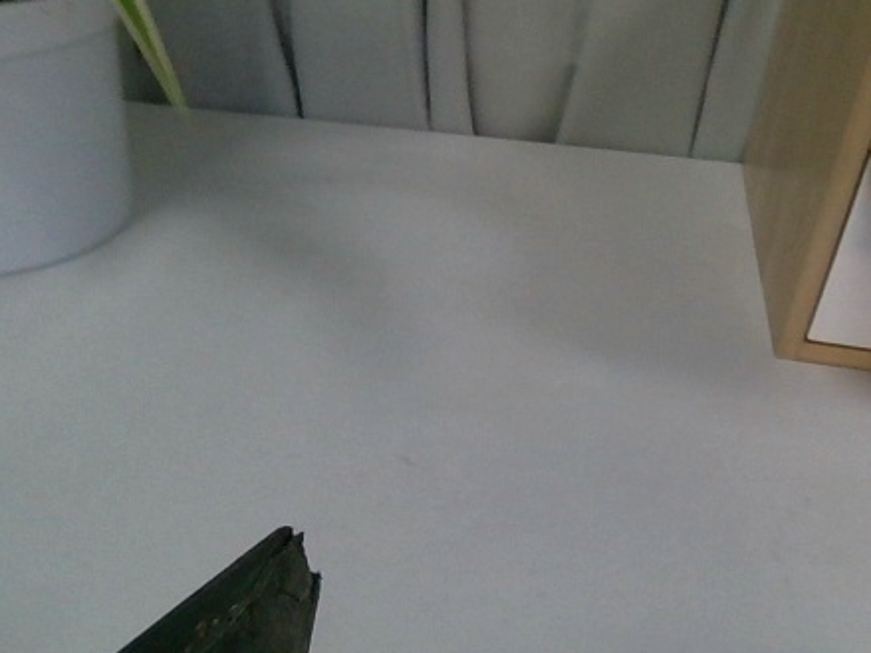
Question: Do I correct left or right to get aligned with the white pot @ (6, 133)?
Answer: Left, no doubt.

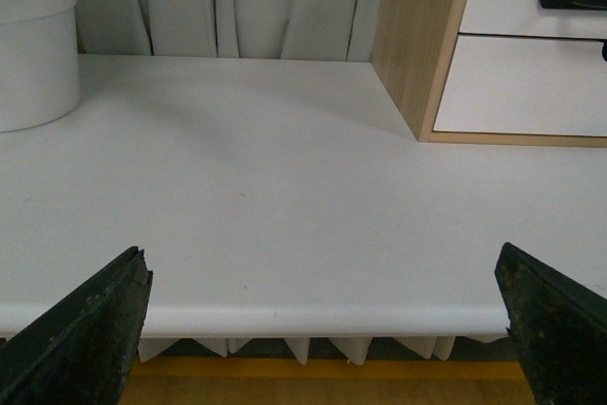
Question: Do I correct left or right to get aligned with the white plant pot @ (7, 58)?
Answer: Left, no doubt.

